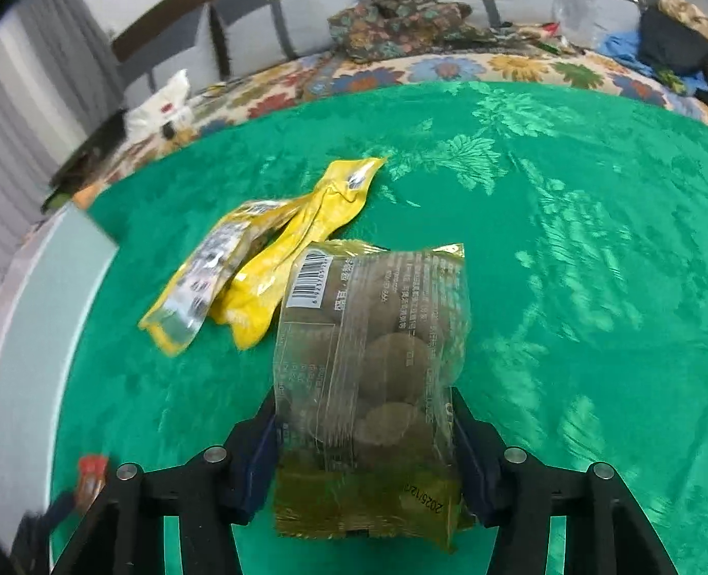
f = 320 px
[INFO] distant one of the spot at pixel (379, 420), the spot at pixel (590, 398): the spot at pixel (590, 398)
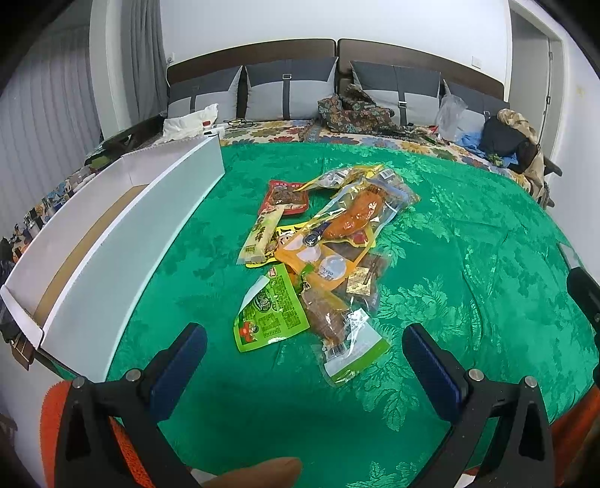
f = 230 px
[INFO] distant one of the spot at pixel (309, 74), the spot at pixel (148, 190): the spot at pixel (309, 74)
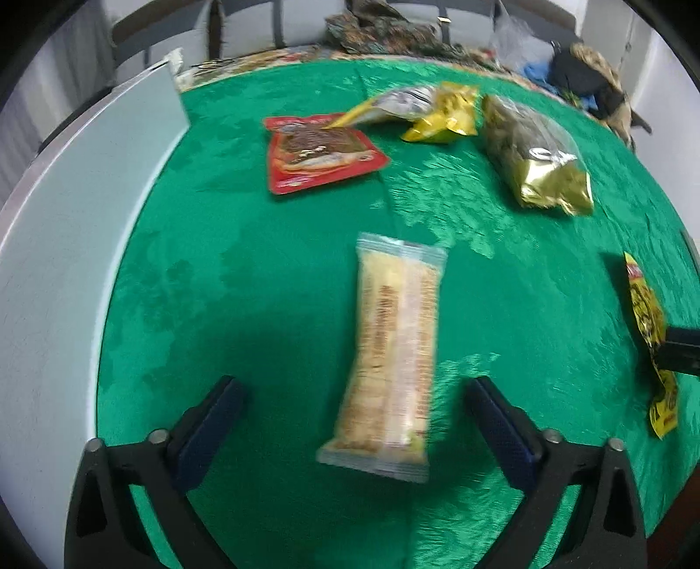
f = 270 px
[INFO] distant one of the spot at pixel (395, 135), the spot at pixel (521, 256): the spot at pixel (395, 135)
